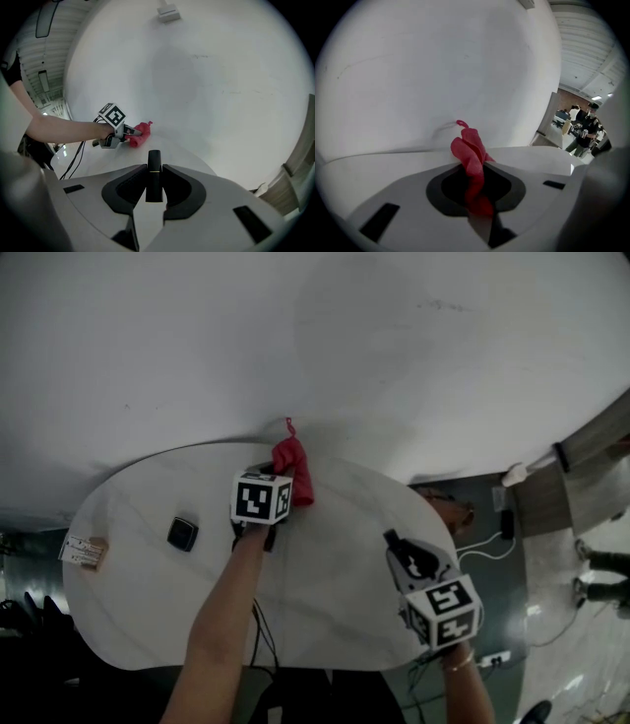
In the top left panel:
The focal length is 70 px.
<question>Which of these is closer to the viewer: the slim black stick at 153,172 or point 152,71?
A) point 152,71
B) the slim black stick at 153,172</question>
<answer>B)</answer>
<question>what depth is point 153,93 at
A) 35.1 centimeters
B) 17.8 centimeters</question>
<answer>A)</answer>
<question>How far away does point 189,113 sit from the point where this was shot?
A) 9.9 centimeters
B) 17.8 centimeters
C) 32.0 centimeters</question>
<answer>C)</answer>
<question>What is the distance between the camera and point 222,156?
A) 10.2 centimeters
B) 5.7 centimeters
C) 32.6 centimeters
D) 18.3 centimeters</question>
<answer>C)</answer>
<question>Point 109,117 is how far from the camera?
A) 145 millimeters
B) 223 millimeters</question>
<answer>B)</answer>
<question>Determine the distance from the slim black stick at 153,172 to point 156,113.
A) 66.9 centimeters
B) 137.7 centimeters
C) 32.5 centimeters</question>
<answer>C)</answer>
